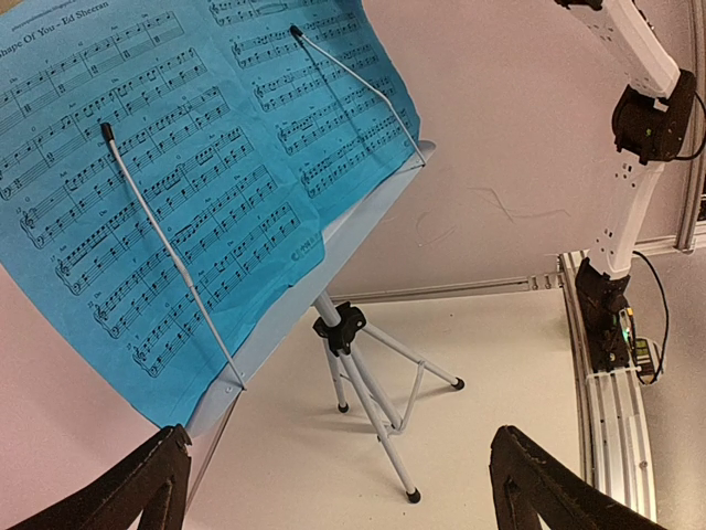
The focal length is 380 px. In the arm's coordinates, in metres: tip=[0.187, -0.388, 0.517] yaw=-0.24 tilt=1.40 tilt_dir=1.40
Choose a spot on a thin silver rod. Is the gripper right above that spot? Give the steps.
Thin silver rod: pixel (302, 35)
Spot straight below the gripper: below the picture
Error right in the picture ~ -0.004 m
Error up in the picture ~ 0.317 m
Picture right, in the arm's axes = (cos(yaw), sin(yaw)) = (cos(-0.24), sin(-0.24)) = (0.971, -0.238)
Picture up, in the arm's axes = (-sin(yaw), cos(yaw)) = (0.238, 0.971)
Move = error right * picture right + error up * picture up = -0.004 * (0.971, -0.238) + 0.317 * (0.238, 0.971) = (0.072, 0.309) m
Target = tip + move = (0.187, -0.388) + (0.072, 0.309) = (0.259, -0.079) m
Length of the move = sqrt(0.072**2 + 0.309**2) = 0.317 m
Lined up (within 0.02 m)? 0.317 >= 0.02, so no
